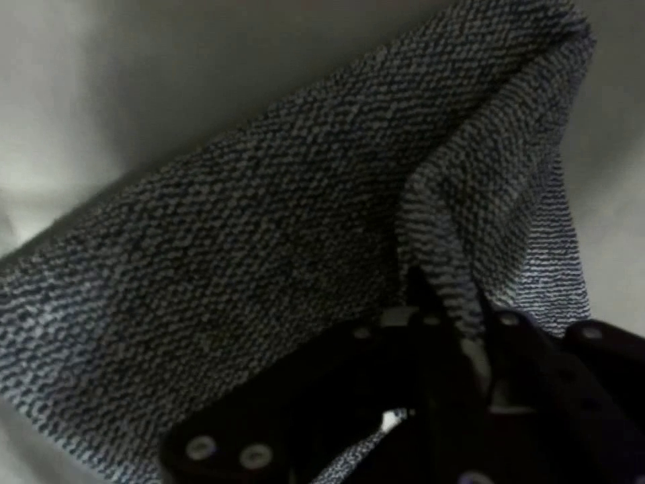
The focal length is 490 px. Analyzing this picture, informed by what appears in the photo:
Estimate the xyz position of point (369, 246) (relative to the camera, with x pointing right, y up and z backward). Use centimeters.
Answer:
(1.8, -0.2, -18.6)

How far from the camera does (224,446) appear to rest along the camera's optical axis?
8.6 cm

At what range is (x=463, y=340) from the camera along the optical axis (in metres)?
0.125

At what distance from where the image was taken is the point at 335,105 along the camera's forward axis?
0.176 metres

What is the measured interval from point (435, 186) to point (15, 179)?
0.438ft

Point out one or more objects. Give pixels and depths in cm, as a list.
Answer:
- towel [248,222]: 17.1 cm

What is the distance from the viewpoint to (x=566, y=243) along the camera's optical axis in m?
0.217

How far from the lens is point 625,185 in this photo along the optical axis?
0.930ft

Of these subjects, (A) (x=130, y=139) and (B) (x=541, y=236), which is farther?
(B) (x=541, y=236)

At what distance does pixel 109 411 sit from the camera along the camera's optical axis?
16.3cm

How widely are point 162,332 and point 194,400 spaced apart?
27mm

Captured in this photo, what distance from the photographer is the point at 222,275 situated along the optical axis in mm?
170

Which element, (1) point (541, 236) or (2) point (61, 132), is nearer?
(2) point (61, 132)

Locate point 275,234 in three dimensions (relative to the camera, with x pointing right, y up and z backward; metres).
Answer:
(-0.016, 0.002, -0.174)

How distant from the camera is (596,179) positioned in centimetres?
27.3

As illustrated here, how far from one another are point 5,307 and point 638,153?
1.039 feet
